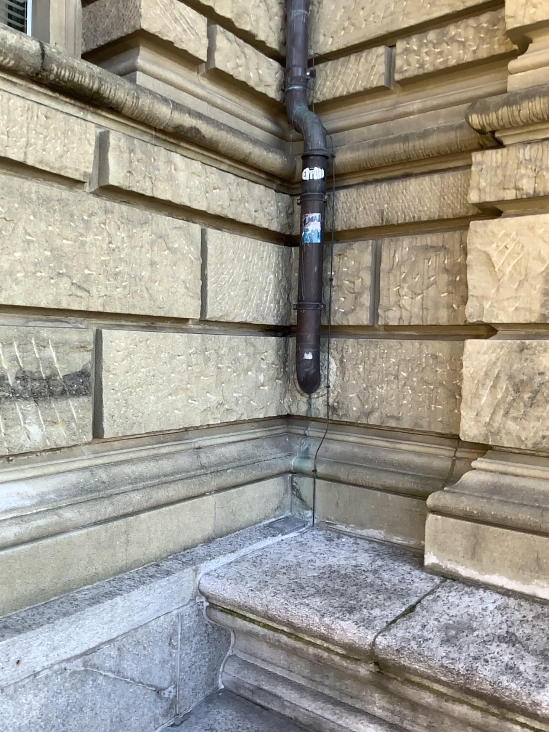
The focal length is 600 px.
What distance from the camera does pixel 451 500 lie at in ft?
8.42

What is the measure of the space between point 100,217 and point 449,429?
6.01ft

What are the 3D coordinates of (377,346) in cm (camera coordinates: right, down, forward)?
(53, -6, 309)

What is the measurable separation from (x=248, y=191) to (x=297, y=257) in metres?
0.44

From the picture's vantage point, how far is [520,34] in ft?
8.56

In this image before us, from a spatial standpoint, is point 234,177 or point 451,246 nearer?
point 451,246

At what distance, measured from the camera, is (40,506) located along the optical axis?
215 centimetres

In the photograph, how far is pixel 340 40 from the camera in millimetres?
3318

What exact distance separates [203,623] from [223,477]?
0.65 m

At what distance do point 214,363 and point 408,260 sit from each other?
109 cm

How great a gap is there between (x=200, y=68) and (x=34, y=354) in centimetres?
168

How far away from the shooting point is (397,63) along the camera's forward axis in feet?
10.2

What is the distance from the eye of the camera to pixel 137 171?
2.54 metres

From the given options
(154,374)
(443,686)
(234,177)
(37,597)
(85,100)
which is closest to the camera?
(443,686)

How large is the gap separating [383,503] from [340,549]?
326 mm

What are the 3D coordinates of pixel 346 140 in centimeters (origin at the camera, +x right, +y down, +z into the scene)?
(39, -118, 327)

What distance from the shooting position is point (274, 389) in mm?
3387

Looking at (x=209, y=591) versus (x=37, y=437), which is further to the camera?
(x=209, y=591)

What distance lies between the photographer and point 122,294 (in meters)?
2.47

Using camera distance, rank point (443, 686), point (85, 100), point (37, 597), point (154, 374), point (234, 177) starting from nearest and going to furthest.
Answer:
point (443, 686) → point (37, 597) → point (85, 100) → point (154, 374) → point (234, 177)

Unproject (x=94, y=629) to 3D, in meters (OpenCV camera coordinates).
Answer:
(-0.63, 0.95, 2.13)

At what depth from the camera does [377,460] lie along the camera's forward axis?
303 cm

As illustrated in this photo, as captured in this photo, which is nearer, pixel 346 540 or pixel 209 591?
pixel 209 591
